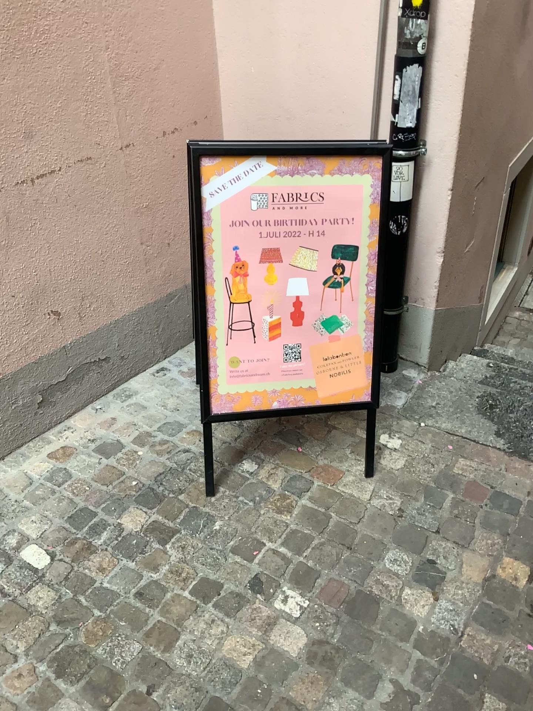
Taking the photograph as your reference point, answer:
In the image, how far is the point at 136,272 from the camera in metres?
2.49

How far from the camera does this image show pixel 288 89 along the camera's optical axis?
2422 mm

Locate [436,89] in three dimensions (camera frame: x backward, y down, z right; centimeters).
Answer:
(-211, -92, 61)

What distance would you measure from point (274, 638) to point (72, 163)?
1651mm

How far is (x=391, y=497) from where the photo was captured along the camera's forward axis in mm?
2084

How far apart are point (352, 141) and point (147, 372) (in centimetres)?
138

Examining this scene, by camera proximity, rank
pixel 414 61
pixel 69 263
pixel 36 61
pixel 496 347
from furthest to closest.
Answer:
1. pixel 496 347
2. pixel 69 263
3. pixel 414 61
4. pixel 36 61

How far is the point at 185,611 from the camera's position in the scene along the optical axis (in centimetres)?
165

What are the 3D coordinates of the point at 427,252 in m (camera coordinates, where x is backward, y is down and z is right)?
(-2.47, -0.40, 0.68)

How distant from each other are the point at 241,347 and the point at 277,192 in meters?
0.51

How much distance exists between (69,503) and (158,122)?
4.85 feet

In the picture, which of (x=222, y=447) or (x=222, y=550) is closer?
(x=222, y=550)

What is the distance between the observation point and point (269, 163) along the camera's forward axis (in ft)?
5.99

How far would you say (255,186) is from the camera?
1835mm

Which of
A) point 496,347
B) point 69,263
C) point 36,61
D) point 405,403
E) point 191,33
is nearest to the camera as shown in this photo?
point 36,61

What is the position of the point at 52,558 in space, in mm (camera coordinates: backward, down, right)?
(-1792, 638, -645)

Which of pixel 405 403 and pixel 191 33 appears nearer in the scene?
pixel 191 33

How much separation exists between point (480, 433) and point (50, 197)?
73.6 inches

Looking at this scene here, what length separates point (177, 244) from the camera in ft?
8.55

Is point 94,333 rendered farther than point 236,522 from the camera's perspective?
Yes

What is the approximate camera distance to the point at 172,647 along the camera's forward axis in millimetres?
1558

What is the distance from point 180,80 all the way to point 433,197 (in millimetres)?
1110

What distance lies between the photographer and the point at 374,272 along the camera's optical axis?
2.34 m
